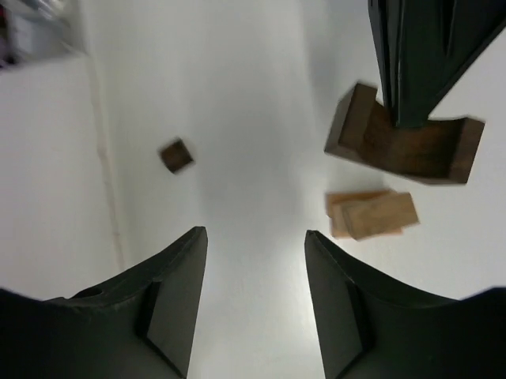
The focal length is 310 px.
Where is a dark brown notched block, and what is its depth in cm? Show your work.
Location: (435, 153)
Opposite edges: (335, 116), (473, 158)
Span in pixels = √((473 − 335)² + (158 − 116)²) = 144 px
Actual span ≈ 6.5 cm
Depth = focal length × actual span ÷ span in pixels = 310 × 6.5 ÷ 144 = 14.0 cm
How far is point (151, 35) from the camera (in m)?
0.372
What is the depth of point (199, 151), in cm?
36.9
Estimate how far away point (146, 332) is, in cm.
7.5
